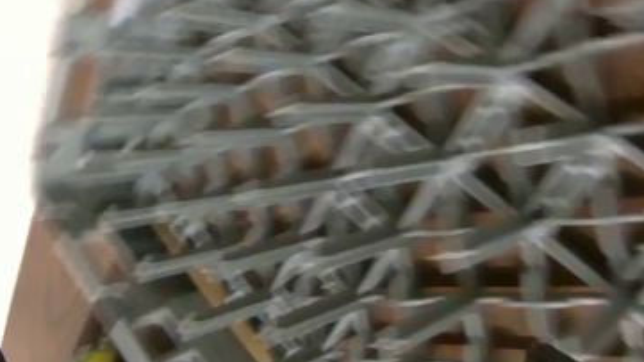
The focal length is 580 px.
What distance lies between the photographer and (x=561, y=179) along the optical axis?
0.28 m

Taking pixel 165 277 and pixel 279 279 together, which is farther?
pixel 165 277

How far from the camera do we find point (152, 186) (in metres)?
0.49

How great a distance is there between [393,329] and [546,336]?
3.63 inches

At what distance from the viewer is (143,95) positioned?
0.47 metres

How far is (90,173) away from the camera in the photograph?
0.49 m

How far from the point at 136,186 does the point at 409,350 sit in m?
0.28

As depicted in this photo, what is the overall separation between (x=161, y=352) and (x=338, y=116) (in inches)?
7.99

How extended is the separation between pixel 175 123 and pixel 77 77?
0.273 feet

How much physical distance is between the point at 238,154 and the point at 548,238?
0.22 meters

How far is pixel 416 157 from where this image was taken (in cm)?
32.5

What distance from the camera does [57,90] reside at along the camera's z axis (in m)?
0.43

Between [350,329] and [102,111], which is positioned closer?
[350,329]

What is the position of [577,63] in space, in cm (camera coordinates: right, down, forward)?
(11.2, -5.2, 26.7)

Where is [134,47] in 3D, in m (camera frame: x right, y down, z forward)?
(-0.148, -0.105, 0.444)

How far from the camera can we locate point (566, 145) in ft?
0.90

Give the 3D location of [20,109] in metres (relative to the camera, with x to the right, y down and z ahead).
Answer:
(-0.324, -0.077, 0.593)

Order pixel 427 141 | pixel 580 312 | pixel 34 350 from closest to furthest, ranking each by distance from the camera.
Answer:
pixel 580 312, pixel 427 141, pixel 34 350

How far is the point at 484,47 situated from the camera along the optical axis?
29.2 centimetres

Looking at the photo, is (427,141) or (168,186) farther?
(168,186)

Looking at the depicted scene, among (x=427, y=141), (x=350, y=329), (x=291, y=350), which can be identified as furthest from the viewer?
(x=291, y=350)

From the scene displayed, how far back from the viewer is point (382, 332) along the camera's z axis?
360 millimetres

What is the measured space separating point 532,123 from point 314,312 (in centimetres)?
18.6
